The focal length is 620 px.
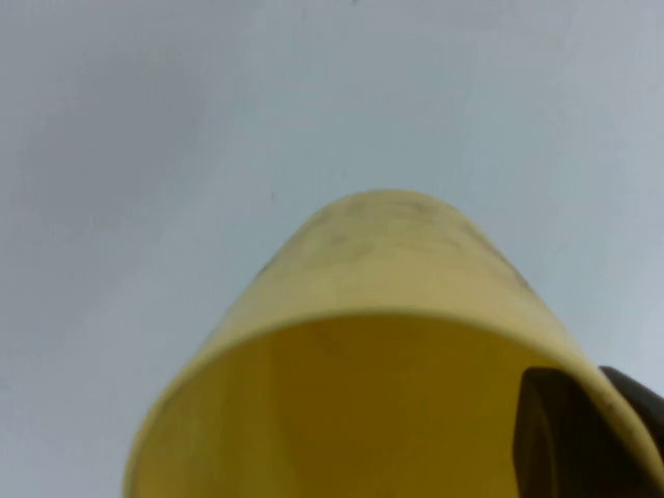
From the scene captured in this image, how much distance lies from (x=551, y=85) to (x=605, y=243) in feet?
0.252

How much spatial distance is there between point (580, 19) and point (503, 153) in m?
0.066

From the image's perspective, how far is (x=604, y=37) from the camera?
0.280m

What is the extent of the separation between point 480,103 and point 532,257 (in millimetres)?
76

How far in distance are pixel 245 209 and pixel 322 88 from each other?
6.6 cm

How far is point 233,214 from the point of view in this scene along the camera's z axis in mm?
296

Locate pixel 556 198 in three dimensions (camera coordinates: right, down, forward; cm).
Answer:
(10.5, -2.7, 29.0)

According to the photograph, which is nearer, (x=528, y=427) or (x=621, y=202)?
(x=528, y=427)

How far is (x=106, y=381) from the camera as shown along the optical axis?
1.037 ft

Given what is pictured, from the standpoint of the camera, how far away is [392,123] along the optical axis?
28.6 cm

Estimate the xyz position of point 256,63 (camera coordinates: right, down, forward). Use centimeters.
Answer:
(-3.2, -8.7, 28.4)

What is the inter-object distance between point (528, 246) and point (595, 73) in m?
0.082

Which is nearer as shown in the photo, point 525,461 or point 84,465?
point 525,461

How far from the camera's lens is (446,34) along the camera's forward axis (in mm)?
280

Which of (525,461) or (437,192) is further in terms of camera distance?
(437,192)

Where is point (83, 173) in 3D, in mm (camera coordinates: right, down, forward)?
(-114, -39, 295)

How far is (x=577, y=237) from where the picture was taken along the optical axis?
0.293m

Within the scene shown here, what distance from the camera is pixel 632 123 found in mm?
285

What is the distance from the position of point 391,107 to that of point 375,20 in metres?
0.038

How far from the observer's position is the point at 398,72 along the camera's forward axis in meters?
0.283

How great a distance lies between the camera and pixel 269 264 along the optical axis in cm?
29.0
